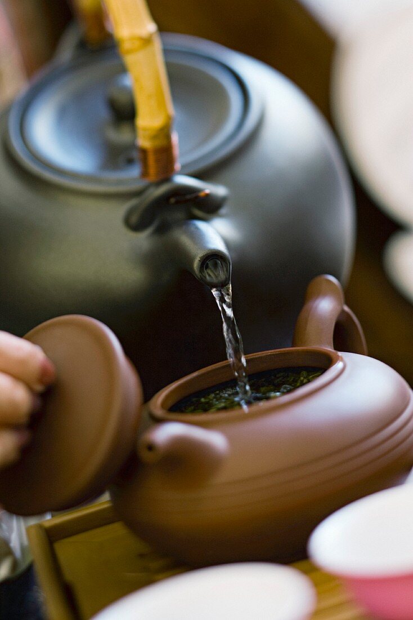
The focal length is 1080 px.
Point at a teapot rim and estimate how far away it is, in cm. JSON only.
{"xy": [253, 367], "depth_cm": 32.8}
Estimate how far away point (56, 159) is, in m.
0.424
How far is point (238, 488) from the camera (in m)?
0.293
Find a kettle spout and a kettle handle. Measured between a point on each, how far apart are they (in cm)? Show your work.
Kettle spout: pixel (183, 451), depth ≈ 28.8 cm
Kettle handle: pixel (328, 319), depth ≈ 34.9 cm
Difference across the image ≈ 5.7 cm
Depth difference = 34.9 − 28.8 = 6.1 cm
Distance = √(difference across the image² + depth difference²) = √(5.7² + 6.1²) = 8.3 cm
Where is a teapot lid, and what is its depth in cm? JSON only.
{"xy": [103, 116], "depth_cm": 46.7}
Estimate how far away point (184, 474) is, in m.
0.296
